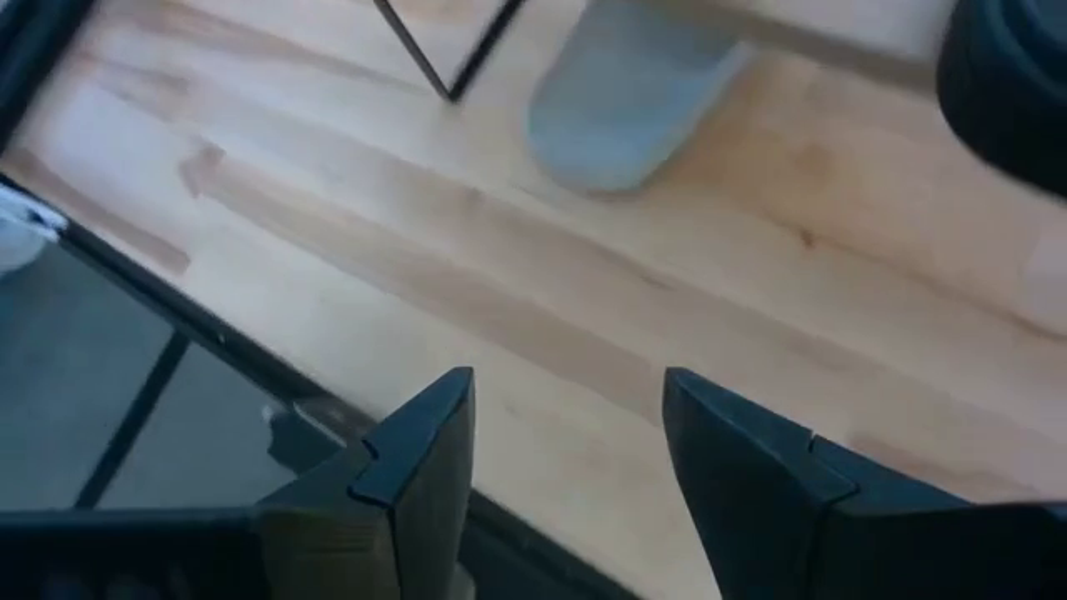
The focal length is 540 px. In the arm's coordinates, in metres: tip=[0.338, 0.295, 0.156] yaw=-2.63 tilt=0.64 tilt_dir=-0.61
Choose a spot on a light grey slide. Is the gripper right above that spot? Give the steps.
Light grey slide: pixel (646, 67)
Where the gripper would land: (655, 401)
Offset right in the picture: about 0.005 m
Offset up in the picture: about 0.168 m
Picture right, in the arm's axes = (cos(yaw), sin(yaw)) = (cos(-2.63), sin(-2.63)) = (-0.872, -0.490)
Picture up, in the arm's axes = (-sin(yaw), cos(yaw)) = (0.490, -0.872)
Move = offset right * picture right + offset up * picture up = 0.005 * (-0.872, -0.490) + 0.168 * (0.490, -0.872) = (0.078, -0.149) m
Goal = tip + move = (0.338, 0.295) + (0.078, -0.149) = (0.416, 0.146) m
Distance to move = sqrt(0.078^2 + (-0.149)^2) = 0.168 m
Lined up (within 0.02 m)? 0.168 >= 0.02, so no
